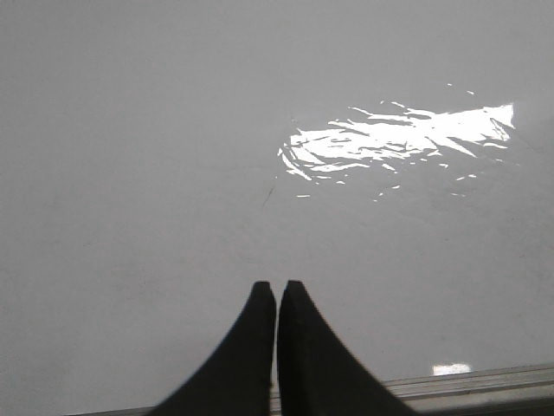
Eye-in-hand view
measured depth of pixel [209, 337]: 0.245 m
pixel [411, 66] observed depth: 0.318 m
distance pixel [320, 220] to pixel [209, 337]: 0.097 m
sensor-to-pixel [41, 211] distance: 0.276 m
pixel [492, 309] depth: 0.246 m
